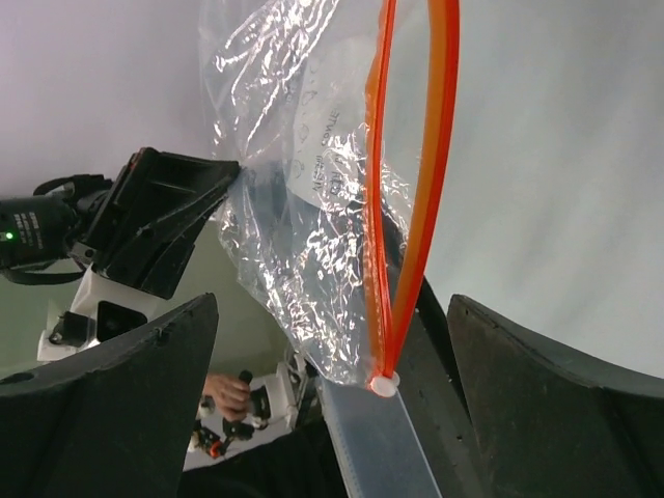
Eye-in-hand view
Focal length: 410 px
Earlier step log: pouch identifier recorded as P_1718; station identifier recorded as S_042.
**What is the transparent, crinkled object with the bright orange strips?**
It is a clear plastic zip bag.

**Determine the distance from the bag seen at (302, 176) to pixel (32, 464). Report lengths in inches. Just the number.**
7.2

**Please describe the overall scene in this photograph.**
A clear plastic bag with an orange zip edge hangs in front of the camera, with a black robotic gripper touching it from the left. Two dark gripper fingers extend into view from the lower corners. A person's hand and some white and black equipment are visible in the background, beside a pale surface.

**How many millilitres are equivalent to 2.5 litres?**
2,500 millilitres

**Measured from the camera, is pixel (61, 31) farther than pixel (206, 185)?**
Yes

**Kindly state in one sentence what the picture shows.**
The picture shows a transparent zip bag held up by a black gripper, seen from a camera between two dark gripper fingers.

**From where this photo was taken, how far away is the bag seen at (302, 176) (inches)? Just the number.**
8.9

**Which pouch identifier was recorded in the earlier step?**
The recorded pouch identifier was P_1718.

**Find the real distance, not the image one, between pixel (259, 251) and pixel (239, 158). Report lengths in inches. Just the number.**
2.6

